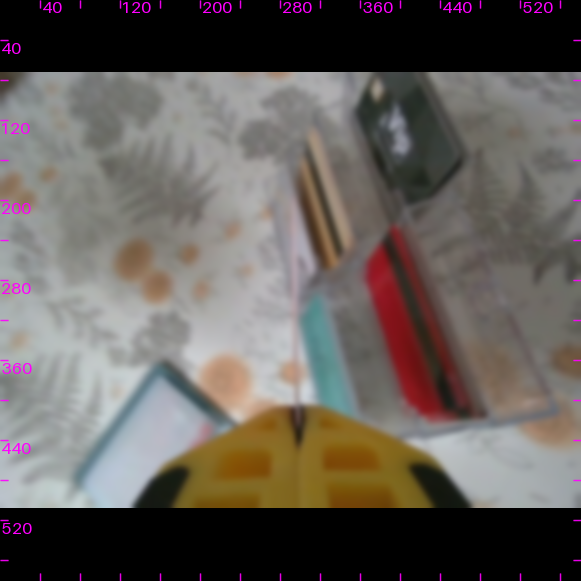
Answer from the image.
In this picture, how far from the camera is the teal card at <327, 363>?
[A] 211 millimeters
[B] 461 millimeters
[A] 211 millimeters
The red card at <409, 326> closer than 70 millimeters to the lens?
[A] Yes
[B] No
[B] No
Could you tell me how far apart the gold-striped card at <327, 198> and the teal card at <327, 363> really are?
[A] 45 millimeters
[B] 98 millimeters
[B] 98 millimeters
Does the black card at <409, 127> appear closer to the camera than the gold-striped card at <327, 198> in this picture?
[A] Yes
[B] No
[A] Yes
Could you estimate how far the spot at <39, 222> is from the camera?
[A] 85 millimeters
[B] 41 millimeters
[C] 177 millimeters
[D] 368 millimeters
[D] 368 millimeters
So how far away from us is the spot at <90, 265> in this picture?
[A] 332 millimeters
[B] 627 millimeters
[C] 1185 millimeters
[A] 332 millimeters
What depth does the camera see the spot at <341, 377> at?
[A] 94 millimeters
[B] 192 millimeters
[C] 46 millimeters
[B] 192 millimeters
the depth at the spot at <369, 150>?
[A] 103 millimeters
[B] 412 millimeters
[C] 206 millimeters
[C] 206 millimeters
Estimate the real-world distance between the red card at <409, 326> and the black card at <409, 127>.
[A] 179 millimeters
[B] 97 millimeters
[B] 97 millimeters
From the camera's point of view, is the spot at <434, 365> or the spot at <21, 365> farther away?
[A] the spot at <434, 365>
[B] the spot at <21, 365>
[B] the spot at <21, 365>
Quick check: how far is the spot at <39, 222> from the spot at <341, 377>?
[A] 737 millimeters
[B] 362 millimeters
[B] 362 millimeters
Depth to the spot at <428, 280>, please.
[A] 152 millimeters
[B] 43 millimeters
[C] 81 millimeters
[A] 152 millimeters
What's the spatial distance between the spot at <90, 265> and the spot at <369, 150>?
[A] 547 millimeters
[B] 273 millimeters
[B] 273 millimeters
